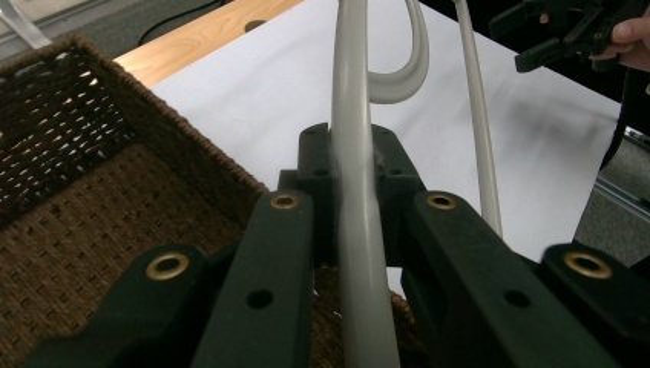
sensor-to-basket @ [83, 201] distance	318 millimeters
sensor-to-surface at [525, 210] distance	385 millimeters
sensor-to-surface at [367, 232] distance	84 millimeters
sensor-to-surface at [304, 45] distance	490 millimeters
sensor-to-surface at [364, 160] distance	93 millimeters
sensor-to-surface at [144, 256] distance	67 millimeters
